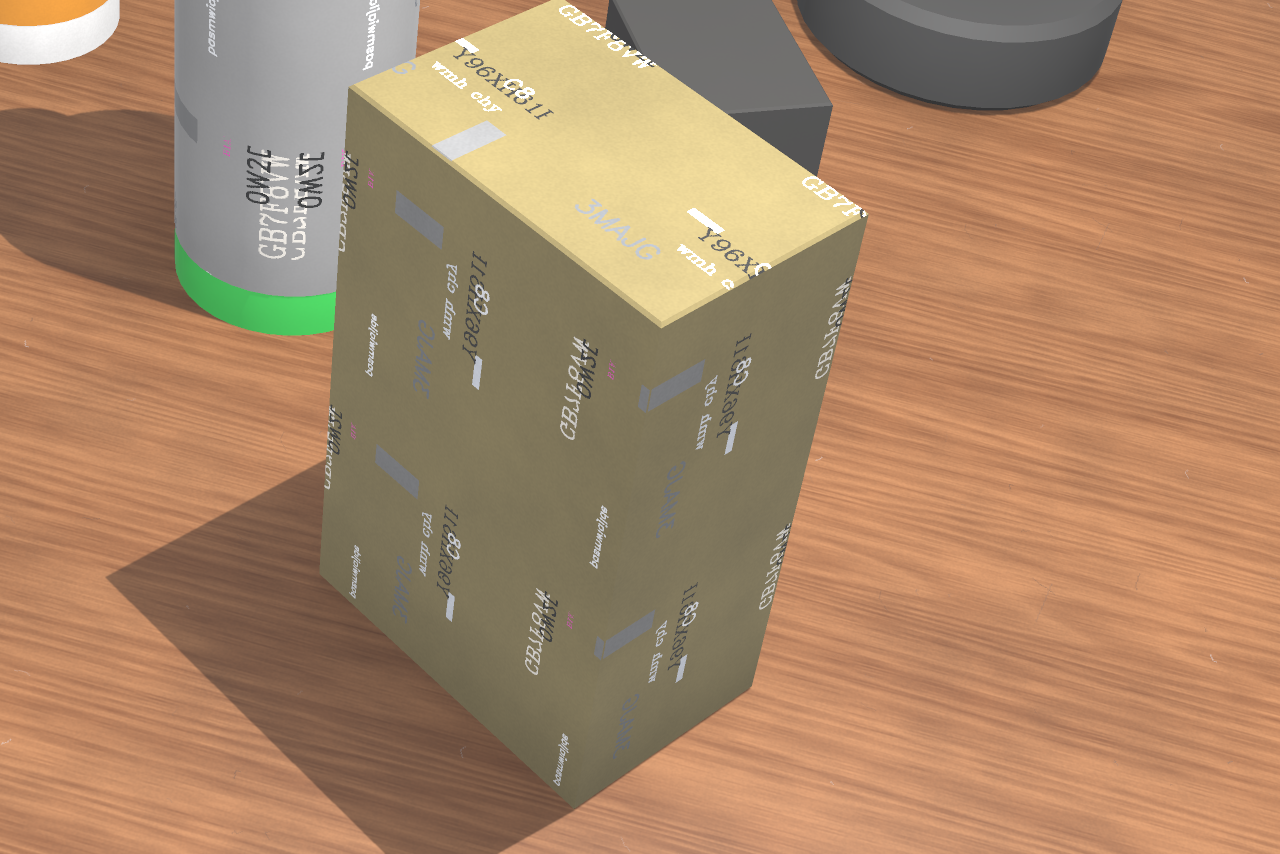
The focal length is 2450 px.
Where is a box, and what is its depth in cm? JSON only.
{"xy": [573, 385], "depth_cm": 52.2}
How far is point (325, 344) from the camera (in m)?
0.709
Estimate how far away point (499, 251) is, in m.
0.521
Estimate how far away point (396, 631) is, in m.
0.625
